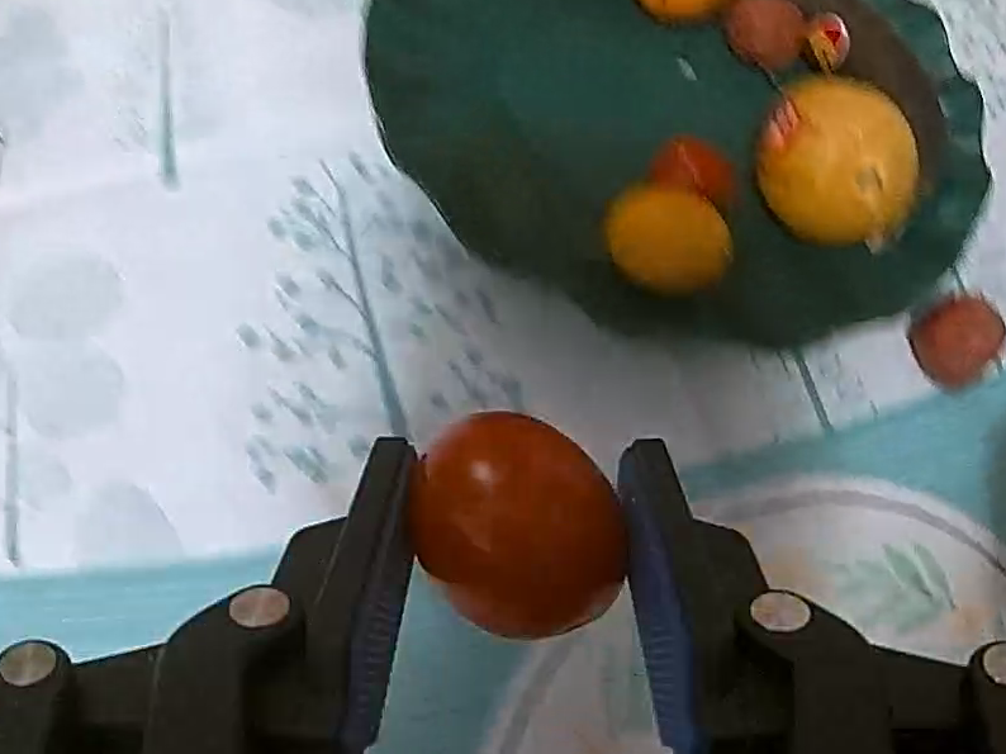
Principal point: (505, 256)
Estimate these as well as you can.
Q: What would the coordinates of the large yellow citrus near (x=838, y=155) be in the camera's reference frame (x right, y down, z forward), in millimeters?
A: [101, -34, 219]
